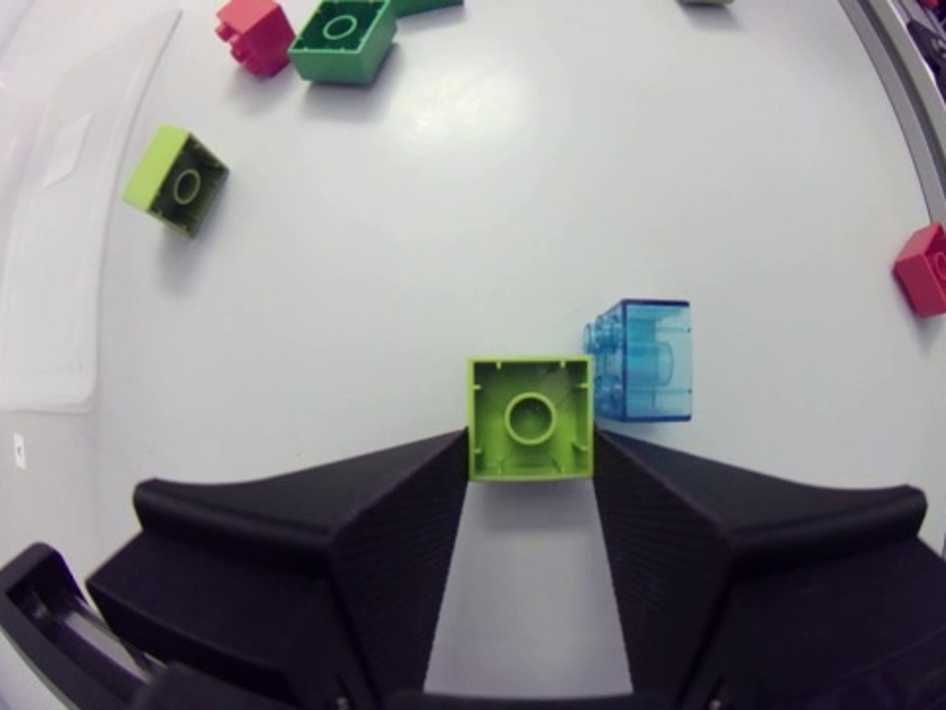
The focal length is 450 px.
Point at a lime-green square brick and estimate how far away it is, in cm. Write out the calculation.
Pixel: (529, 391)
Edge pixels: (470, 419), (592, 419)
Apparent span = 592 - 470 = 122 px
True span ~ 3.1 cm
Depth = focal length * true span / apparent span = 450 * 3.1 / 122 = 11.4 cm
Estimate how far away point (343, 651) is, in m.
0.04
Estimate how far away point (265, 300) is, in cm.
13.4
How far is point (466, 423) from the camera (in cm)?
13.3
